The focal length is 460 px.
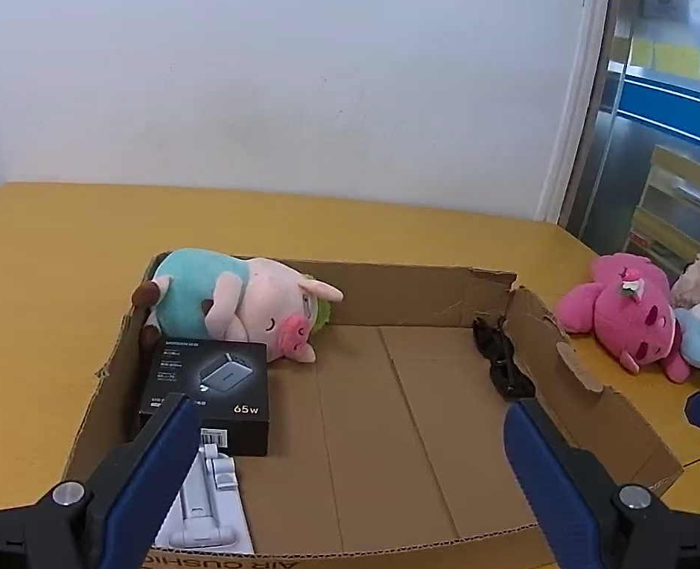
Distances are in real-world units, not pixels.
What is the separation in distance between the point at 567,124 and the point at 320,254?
749 millimetres

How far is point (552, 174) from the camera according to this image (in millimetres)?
1083

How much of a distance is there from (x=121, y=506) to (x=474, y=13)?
1.053m

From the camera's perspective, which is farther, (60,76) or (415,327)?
(60,76)

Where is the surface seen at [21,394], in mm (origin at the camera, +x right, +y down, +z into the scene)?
(-314, 107, 348)

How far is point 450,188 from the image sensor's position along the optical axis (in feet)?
3.461

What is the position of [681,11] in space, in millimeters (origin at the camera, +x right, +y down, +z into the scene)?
(773, -630, 716)

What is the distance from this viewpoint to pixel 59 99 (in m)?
0.768

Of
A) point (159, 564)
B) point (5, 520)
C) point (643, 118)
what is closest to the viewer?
point (5, 520)

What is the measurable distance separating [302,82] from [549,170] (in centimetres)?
65.8

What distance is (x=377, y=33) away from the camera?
845mm

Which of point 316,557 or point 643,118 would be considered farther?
point 643,118

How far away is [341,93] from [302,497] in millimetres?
802

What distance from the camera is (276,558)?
0.654ft

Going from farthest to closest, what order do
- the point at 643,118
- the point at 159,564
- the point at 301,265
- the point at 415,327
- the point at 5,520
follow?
the point at 643,118, the point at 415,327, the point at 301,265, the point at 159,564, the point at 5,520

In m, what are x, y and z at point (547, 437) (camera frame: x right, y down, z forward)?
(0.045, 0.035, 0.094)

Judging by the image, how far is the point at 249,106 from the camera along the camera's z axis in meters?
0.873

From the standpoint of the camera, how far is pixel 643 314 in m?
0.525

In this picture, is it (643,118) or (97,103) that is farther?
(643,118)

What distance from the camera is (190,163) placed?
35.61 inches

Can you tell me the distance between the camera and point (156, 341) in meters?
0.386

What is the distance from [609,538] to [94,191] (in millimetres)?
990

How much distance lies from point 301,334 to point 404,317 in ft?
0.562
